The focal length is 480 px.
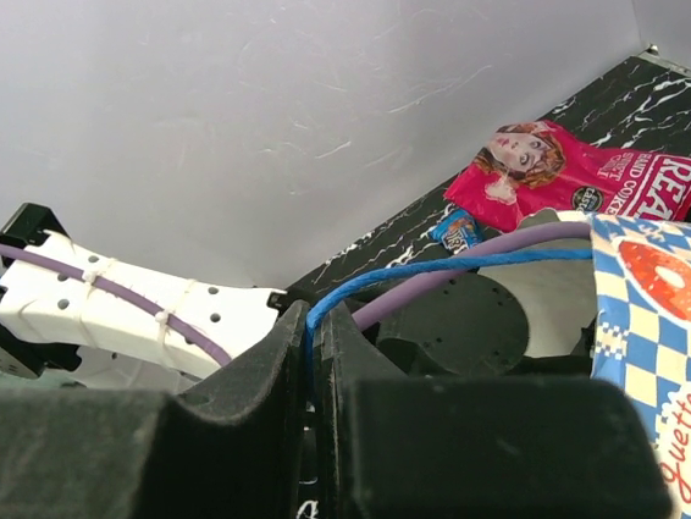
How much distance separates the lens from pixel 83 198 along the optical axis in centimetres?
69.8

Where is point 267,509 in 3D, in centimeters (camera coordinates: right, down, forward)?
(-1.2, 3.8, 7.3)

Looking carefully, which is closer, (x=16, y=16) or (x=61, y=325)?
(x=61, y=325)

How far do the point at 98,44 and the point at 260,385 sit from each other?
0.644m

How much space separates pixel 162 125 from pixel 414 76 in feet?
1.186

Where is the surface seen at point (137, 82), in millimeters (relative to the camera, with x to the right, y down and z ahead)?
(-271, -231, 616)

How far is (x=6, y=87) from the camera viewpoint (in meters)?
0.589

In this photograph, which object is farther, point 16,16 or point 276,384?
point 16,16

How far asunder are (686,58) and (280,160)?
581mm

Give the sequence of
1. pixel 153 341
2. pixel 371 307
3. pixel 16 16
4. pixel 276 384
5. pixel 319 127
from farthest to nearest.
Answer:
pixel 319 127 → pixel 16 16 → pixel 153 341 → pixel 371 307 → pixel 276 384

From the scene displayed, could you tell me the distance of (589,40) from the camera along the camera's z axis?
0.709m

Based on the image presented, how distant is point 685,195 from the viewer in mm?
496

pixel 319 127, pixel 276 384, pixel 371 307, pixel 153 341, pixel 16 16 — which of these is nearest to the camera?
pixel 276 384

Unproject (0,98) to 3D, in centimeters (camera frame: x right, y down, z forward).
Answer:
(-43.7, -20.4, 59.5)

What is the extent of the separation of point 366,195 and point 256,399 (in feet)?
2.419

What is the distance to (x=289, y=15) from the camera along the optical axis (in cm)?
60.4

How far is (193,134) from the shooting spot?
0.674 meters

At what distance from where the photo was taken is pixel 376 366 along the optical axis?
0.092 meters

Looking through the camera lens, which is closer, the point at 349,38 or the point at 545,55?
the point at 349,38

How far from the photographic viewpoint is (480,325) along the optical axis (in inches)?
8.95

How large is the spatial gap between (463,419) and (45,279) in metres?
0.335

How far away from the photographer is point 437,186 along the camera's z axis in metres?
0.775

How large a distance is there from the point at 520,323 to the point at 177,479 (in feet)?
0.688
